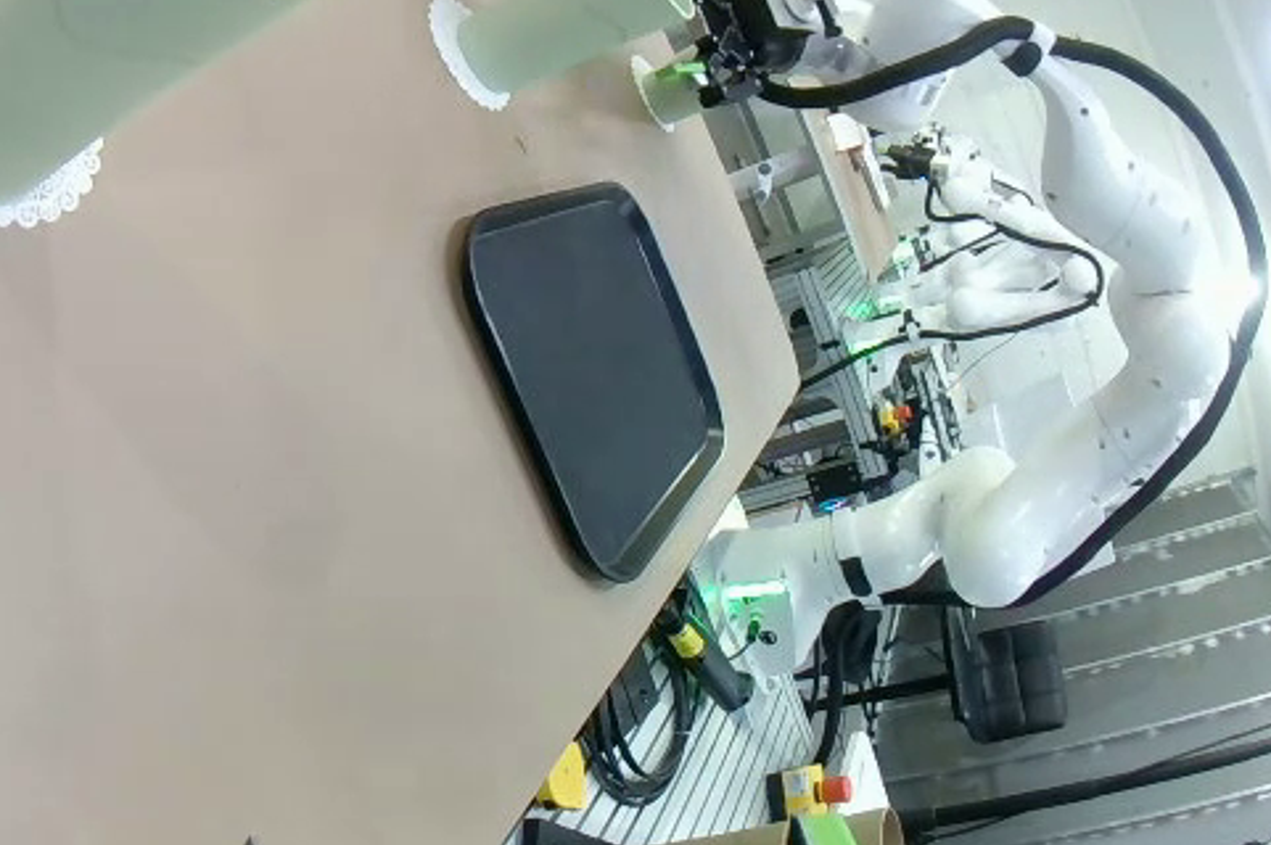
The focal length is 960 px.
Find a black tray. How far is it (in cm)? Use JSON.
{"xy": [572, 299], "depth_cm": 69.2}
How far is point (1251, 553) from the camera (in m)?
3.800
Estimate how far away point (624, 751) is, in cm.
87.8
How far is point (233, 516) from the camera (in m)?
0.382
